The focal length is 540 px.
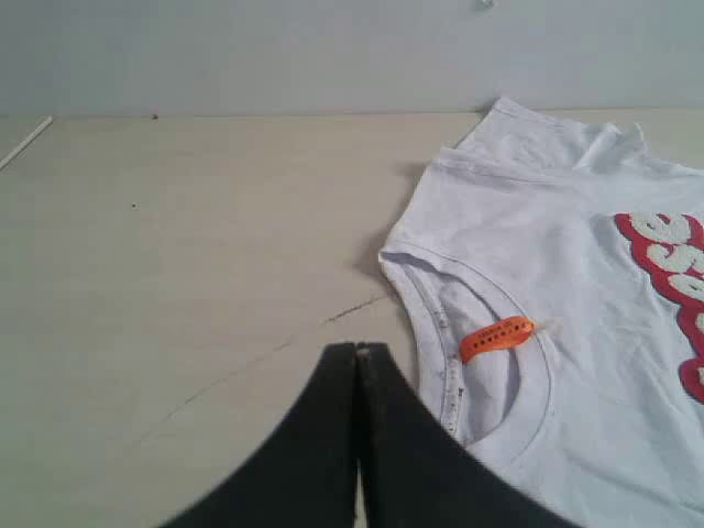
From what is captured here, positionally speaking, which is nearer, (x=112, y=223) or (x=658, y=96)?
(x=112, y=223)

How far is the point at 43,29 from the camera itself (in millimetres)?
599

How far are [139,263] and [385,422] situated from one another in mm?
392

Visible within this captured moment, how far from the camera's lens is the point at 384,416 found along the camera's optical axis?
85mm

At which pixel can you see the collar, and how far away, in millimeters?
(439, 330), 367 millimeters

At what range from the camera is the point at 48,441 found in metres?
0.30

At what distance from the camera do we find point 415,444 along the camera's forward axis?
77 mm

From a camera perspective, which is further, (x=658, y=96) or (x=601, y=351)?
(x=658, y=96)

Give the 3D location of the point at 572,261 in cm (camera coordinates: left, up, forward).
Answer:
(-17.3, -1.7, 42.4)

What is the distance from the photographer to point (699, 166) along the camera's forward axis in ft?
1.78

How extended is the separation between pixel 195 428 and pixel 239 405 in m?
0.03

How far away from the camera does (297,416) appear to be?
8.6 cm

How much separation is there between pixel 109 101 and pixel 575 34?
0.55 meters

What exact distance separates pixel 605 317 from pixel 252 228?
0.935 feet

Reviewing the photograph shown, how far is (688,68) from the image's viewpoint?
0.63m

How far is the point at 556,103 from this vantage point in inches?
26.03

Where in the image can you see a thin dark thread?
[352, 309]

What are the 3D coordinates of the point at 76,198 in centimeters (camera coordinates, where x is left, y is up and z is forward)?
(25.7, 3.9, 51.5)

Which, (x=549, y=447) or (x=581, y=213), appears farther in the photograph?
(x=581, y=213)
